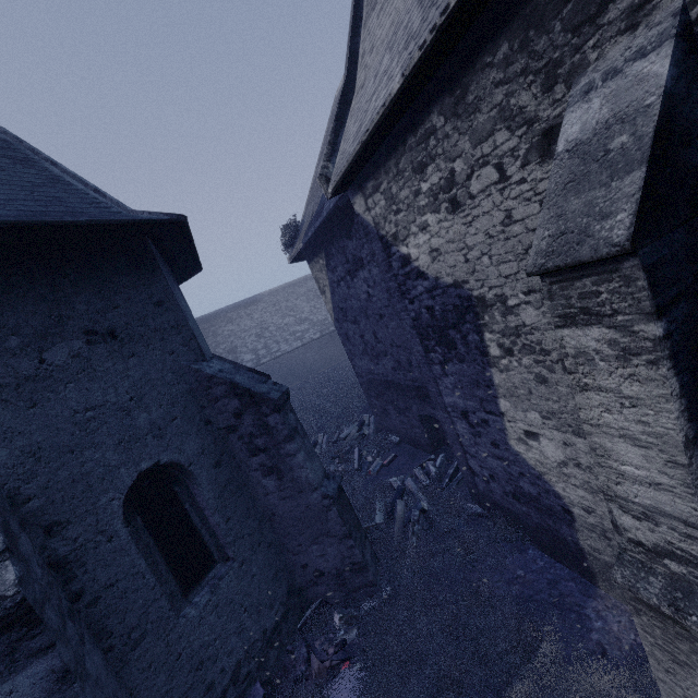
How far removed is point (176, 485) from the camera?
5098mm

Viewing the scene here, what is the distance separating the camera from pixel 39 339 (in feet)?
13.6

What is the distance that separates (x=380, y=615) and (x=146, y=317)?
594 cm

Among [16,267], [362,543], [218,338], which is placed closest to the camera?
[16,267]

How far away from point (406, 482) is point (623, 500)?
623 cm

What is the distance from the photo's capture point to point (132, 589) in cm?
421

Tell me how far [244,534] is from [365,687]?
8.49 ft

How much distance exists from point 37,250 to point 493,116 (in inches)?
215

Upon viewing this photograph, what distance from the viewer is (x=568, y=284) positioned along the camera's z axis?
2.33 m

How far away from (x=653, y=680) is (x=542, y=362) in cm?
336

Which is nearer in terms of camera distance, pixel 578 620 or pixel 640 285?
pixel 640 285

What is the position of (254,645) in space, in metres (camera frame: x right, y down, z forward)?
(-1.41, 4.44, 5.23)

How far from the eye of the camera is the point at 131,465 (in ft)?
15.0

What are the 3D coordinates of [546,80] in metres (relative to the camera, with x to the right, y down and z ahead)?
(1.59, -2.15, 2.79)

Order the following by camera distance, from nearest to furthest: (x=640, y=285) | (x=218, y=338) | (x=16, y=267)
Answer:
1. (x=640, y=285)
2. (x=16, y=267)
3. (x=218, y=338)

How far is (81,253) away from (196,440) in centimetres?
306

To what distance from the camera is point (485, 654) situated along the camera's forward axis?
4.59 m

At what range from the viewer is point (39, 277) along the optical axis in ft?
14.1

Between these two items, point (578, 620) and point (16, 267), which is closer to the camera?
point (16, 267)

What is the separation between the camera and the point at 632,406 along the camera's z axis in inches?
89.0

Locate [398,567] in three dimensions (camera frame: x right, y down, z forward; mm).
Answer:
(913, 4021, 6418)

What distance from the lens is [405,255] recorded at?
5.61 m
